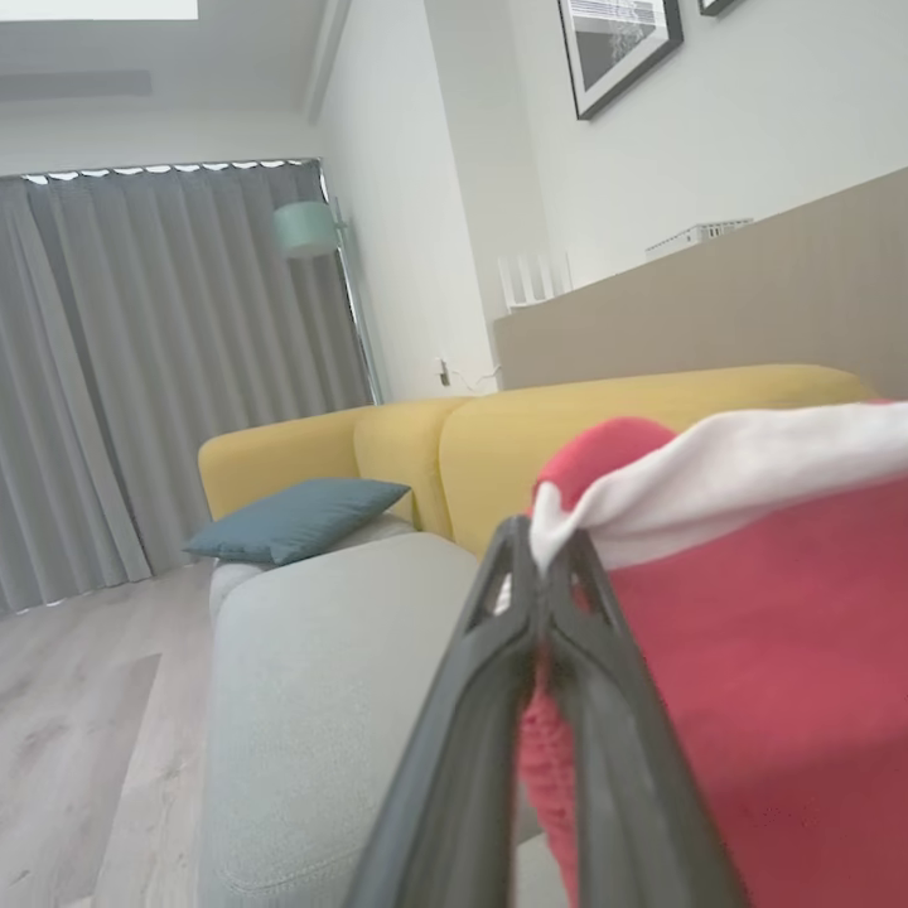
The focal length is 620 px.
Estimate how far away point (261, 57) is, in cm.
287.2
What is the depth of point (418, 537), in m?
1.582
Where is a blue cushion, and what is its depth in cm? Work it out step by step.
Pixel: (298, 517)
Endpoints: (214, 557), (399, 483)
Size in the image = sqrt((399 - 214)^2 + (557 - 483)^2) = 199 px
Physical size ≈ 53.9 cm
Depth = focal length * physical size / size in the image = 620 * 53.9 / 199 = 167.9 cm
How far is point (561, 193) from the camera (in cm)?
187.9
